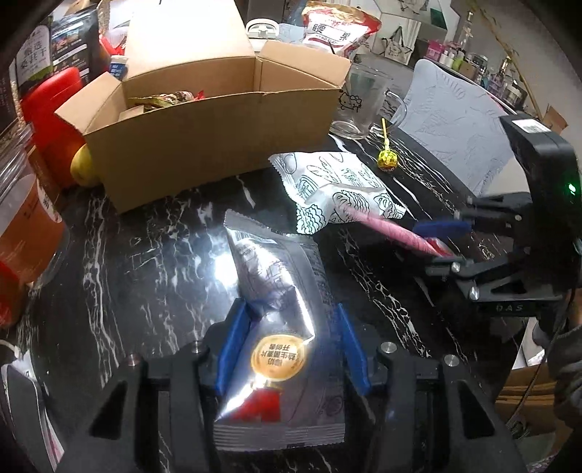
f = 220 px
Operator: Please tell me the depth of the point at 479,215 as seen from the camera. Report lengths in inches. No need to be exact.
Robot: approx. 6 in
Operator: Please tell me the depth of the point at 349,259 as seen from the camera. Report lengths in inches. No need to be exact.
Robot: approx. 7 in
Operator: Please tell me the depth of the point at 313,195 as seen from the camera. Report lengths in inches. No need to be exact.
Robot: approx. 6 in
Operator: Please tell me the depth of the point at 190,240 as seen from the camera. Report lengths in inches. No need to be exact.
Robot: approx. 6 in
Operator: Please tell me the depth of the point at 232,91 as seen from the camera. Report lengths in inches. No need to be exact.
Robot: approx. 13 in
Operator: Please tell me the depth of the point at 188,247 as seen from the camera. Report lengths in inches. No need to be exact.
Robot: approx. 6 in
